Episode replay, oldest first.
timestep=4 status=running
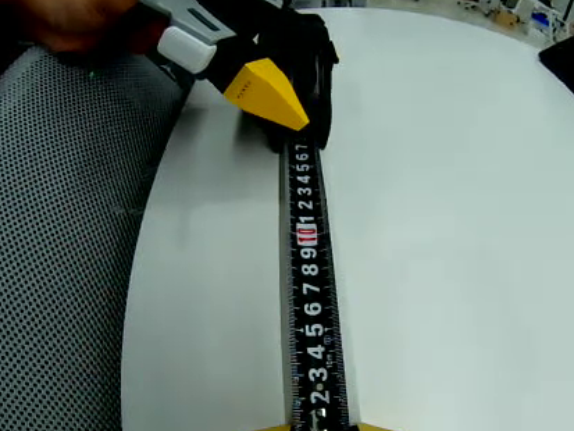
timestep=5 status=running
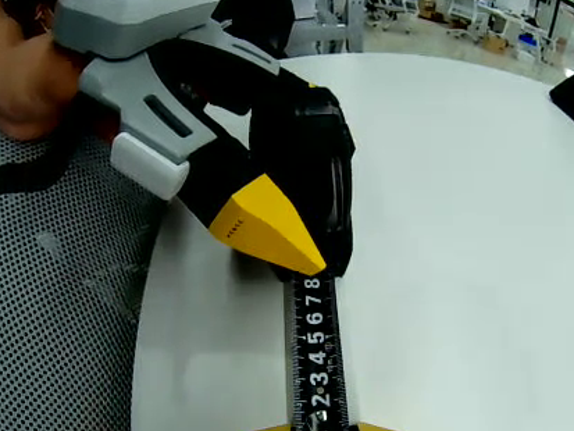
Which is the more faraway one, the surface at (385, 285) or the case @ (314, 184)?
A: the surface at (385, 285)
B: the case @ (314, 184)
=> A
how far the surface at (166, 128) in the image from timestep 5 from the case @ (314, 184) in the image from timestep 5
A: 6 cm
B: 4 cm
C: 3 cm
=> A
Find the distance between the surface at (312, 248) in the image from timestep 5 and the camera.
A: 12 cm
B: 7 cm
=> A
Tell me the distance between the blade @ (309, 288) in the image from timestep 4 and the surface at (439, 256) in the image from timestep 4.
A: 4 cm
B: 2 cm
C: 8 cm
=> C
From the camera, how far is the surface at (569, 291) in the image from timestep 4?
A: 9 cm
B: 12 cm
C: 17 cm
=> B
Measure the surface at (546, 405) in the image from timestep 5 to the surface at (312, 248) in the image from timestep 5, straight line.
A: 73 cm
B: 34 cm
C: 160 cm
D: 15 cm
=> D
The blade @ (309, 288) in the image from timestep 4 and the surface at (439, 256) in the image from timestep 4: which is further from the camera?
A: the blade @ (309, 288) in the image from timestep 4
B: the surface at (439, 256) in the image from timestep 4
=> B
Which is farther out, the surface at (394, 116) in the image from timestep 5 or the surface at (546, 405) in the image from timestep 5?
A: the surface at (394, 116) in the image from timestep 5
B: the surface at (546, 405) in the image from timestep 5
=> A
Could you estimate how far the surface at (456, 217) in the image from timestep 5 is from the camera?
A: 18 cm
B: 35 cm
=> A
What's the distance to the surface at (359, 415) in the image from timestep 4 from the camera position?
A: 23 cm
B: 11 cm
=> B
